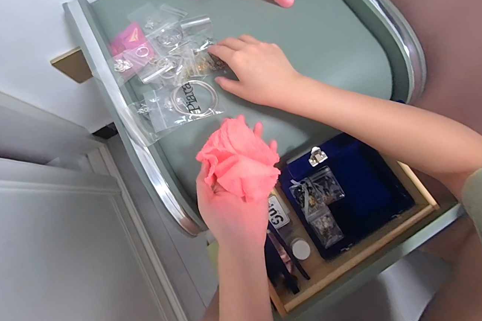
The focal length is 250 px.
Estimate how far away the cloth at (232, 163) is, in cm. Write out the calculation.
Edges: (206, 141), (280, 173)
True size ≈ 9.2 cm
Size in pixels = √((280 - 206)² + (173 - 141)²) = 81 px
Distance from the camera = focal length × true size / size in pixels = 250 × 9.2 / 81 = 28.4 cm
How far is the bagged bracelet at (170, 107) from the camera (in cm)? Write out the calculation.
Edges: (129, 127), (216, 89)
True size ≈ 13.2 cm
Size in pixels = √((216 - 129)² + (127 - 89)²) = 95 px
Distance from the camera = focal length × true size / size in pixels = 250 × 13.2 / 95 = 34.7 cm
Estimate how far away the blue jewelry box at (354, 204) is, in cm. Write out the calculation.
Edges: (298, 217), (386, 163)
True size ≈ 20.8 cm
Size in pixels = √((386 - 298)² + (217 - 163)²) = 103 px
Distance from the camera = focal length × true size / size in pixels = 250 × 20.8 / 103 = 50.5 cm
